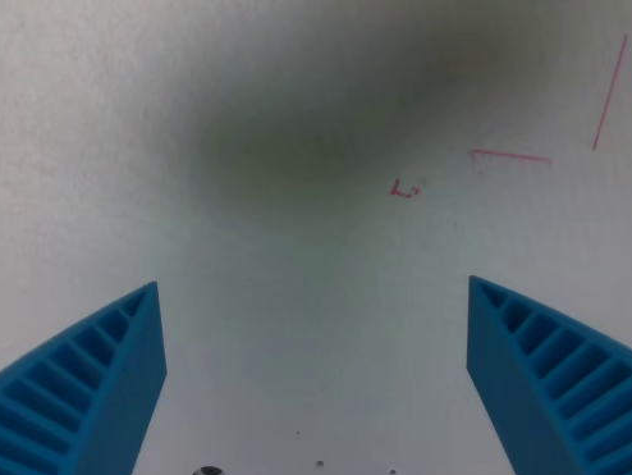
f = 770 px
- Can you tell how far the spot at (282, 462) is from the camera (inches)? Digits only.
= 15.1
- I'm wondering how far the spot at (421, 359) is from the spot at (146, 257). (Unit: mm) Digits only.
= 135
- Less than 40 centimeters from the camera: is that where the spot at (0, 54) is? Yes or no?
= yes
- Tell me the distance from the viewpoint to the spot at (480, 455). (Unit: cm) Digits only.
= 38.4
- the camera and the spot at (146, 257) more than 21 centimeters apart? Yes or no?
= yes
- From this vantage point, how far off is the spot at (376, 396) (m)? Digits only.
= 0.369
